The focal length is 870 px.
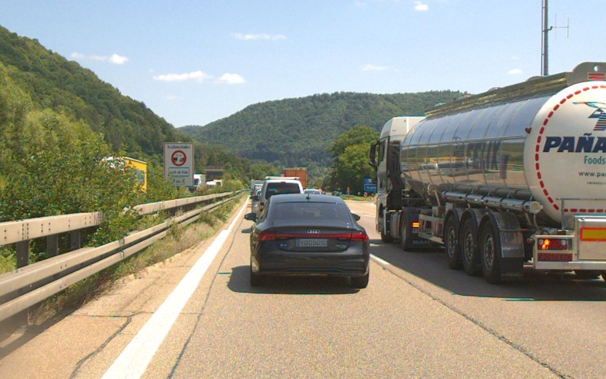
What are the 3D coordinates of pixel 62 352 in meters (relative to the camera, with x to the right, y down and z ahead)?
(-2.22, 1.44, 7.96)

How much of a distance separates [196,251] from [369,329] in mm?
11786

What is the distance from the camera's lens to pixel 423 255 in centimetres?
2098

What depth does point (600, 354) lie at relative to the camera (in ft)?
27.6

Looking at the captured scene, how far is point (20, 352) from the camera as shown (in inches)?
317

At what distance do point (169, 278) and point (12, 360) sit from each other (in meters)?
7.29

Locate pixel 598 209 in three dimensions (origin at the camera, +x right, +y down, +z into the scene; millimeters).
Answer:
(4255, 282, 12626)

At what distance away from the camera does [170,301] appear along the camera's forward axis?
1179 centimetres

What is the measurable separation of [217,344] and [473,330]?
2.91 meters

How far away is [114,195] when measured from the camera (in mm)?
12983

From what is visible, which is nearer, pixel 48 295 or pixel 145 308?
pixel 48 295

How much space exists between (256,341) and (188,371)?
63.3 inches

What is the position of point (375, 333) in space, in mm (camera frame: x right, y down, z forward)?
(786, 1480, 9427)

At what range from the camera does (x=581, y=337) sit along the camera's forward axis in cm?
942

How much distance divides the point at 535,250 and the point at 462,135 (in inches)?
167

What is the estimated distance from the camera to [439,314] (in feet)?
35.8

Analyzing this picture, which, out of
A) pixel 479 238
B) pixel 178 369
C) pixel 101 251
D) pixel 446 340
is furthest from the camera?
pixel 479 238

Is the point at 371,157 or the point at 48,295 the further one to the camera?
the point at 371,157

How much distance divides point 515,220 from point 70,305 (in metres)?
7.30

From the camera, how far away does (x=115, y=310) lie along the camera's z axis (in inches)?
428

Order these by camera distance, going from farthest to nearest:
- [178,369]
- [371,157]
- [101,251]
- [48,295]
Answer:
[371,157] > [101,251] > [48,295] > [178,369]

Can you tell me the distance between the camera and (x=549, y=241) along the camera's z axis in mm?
12094

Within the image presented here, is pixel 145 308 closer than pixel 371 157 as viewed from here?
Yes
